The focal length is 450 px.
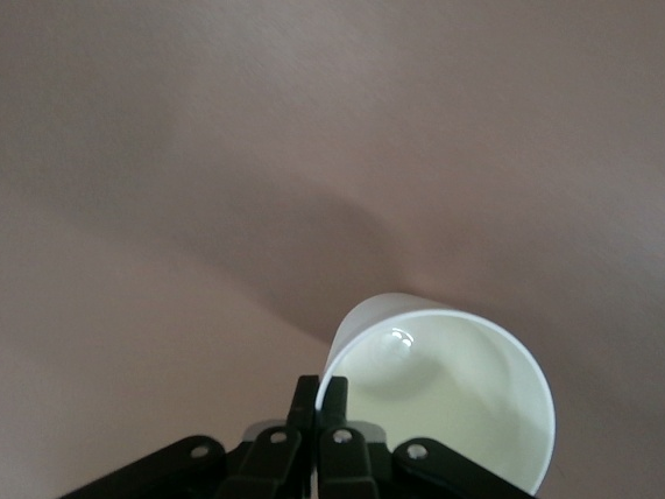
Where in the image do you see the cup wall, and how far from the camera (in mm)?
(440, 407), 214 mm

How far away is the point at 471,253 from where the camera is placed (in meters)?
0.23

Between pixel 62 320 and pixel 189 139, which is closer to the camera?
pixel 189 139

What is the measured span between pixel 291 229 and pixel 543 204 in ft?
0.42

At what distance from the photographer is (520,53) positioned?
204 millimetres

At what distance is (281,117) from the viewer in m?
0.23

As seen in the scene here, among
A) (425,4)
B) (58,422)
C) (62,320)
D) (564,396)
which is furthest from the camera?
(58,422)

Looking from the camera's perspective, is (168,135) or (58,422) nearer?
(168,135)

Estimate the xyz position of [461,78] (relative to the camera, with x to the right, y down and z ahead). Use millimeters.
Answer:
(62, -81, 212)

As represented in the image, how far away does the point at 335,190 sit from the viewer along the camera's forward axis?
0.24 meters

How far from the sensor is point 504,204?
8.71 inches

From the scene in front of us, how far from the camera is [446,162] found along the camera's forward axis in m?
0.22

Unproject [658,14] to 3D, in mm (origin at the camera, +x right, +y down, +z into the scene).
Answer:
(142, -102, 189)

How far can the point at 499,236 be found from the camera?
0.739 ft

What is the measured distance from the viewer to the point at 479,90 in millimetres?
212

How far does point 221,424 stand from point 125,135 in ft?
0.60

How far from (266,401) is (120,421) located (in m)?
0.11

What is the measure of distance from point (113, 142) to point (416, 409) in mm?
219
